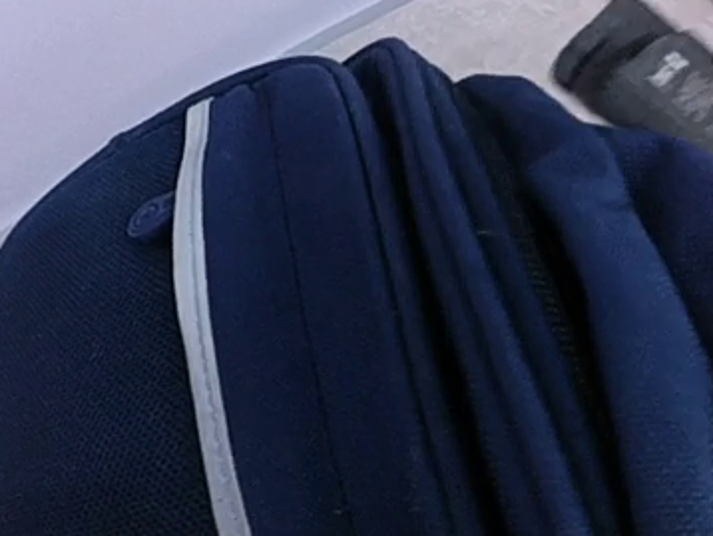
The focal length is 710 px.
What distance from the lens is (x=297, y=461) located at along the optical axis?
8.1cm

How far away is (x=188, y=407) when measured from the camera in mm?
95

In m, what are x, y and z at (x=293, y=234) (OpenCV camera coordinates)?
(-0.008, -0.004, 0.094)

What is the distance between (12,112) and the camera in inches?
18.98

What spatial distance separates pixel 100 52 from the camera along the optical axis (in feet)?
1.641

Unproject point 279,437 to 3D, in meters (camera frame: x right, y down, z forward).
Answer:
(-0.009, 0.020, 0.083)

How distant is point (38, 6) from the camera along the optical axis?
0.444 m

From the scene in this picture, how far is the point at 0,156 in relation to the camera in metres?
0.497

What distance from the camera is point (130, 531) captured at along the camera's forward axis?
9.1 centimetres

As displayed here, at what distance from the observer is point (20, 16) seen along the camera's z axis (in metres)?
0.441

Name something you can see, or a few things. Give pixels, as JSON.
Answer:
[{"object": "navy bag", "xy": [425, 353]}]

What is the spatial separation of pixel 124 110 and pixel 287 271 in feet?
1.657

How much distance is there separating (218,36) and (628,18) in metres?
0.500
